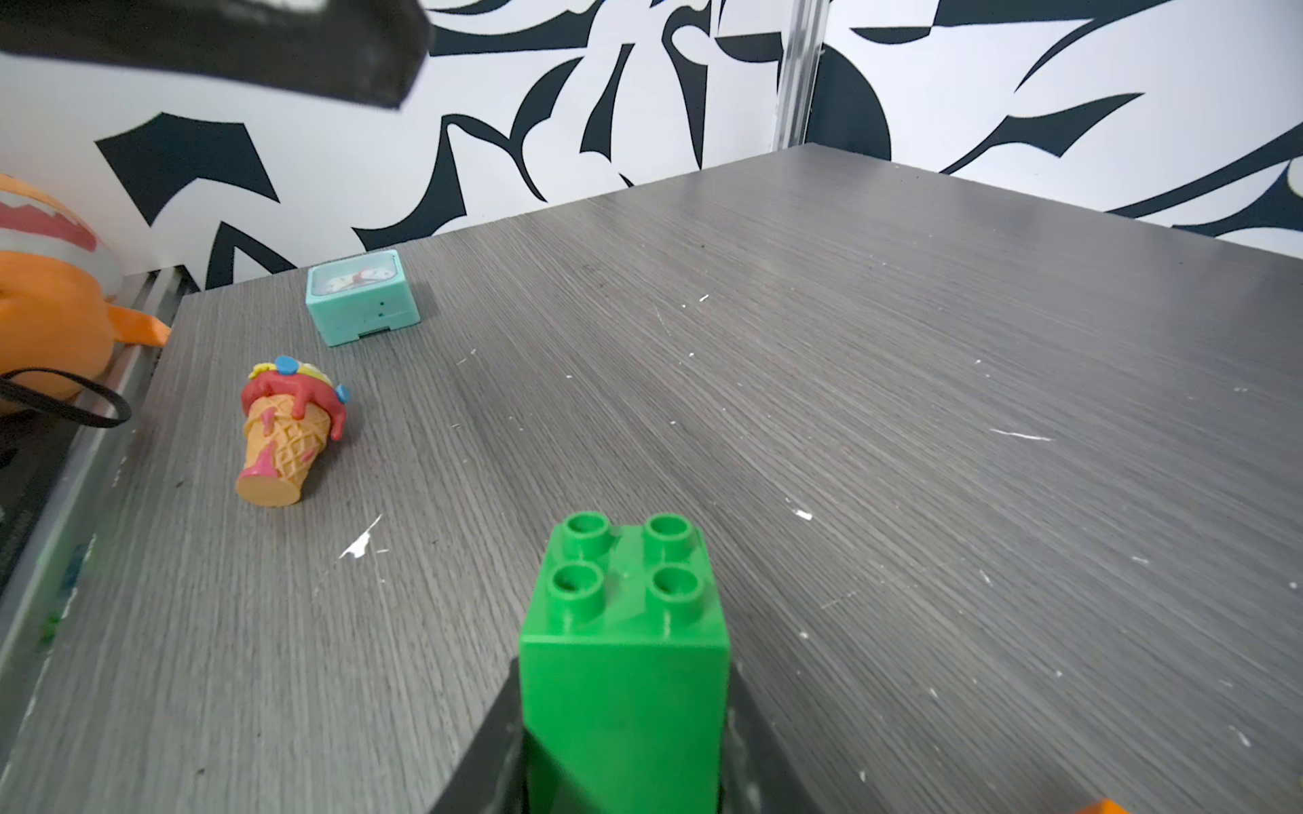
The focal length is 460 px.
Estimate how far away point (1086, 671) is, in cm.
13.7
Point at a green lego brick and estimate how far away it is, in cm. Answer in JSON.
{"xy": [621, 634], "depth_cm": 6.9}
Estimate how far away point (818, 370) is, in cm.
25.2
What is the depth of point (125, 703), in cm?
14.5
